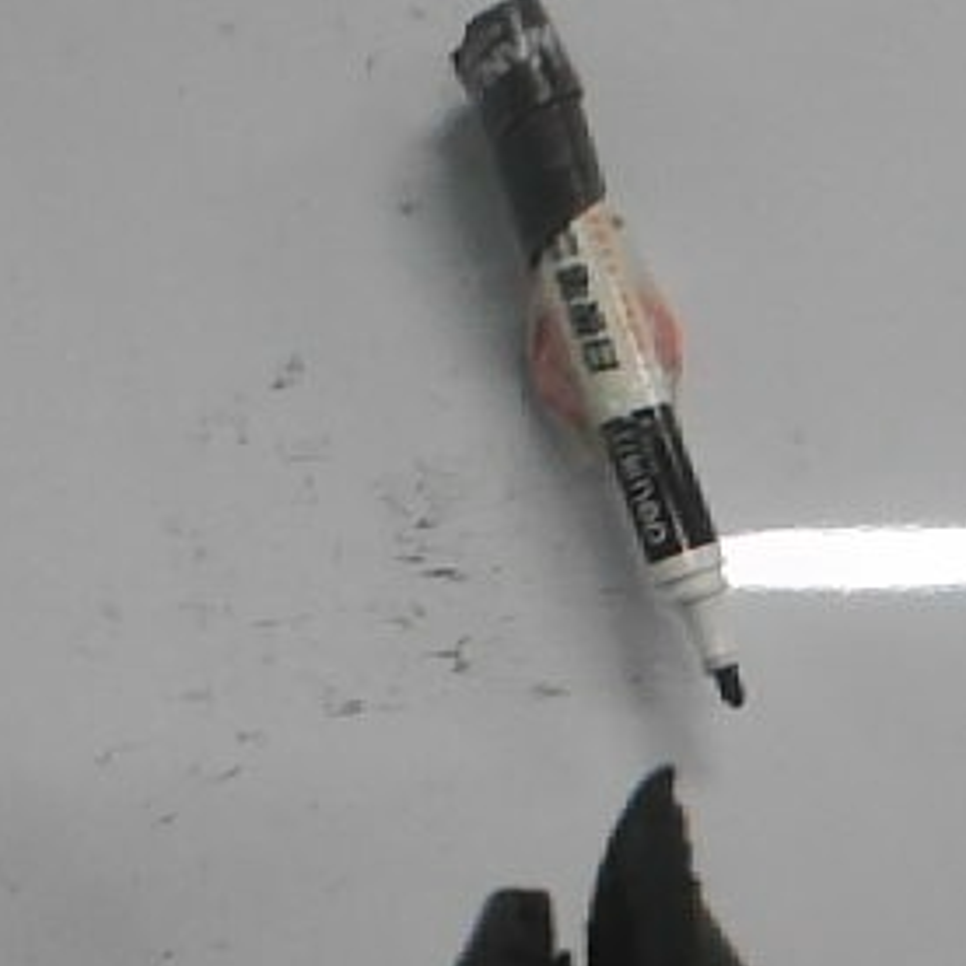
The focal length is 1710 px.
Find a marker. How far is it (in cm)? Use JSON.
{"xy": [603, 327], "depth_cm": 31.2}
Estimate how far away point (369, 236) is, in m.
0.340
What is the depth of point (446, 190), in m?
0.340
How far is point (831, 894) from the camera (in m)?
0.336
